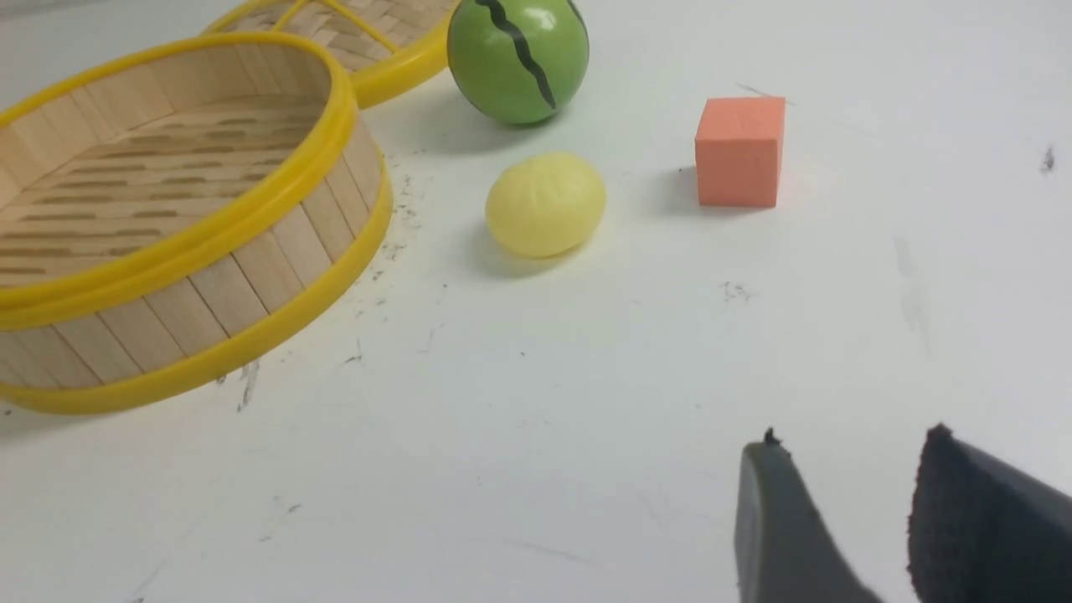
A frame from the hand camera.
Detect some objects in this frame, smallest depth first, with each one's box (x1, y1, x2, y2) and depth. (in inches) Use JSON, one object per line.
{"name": "orange cube", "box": [695, 97, 786, 208], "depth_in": 11.8}
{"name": "yellow ball", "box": [486, 152, 606, 258], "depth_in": 12.2}
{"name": "green watermelon ball", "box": [447, 0, 589, 125], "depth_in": 14.4}
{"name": "bamboo steamer basket", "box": [0, 33, 392, 414], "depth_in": 14.7}

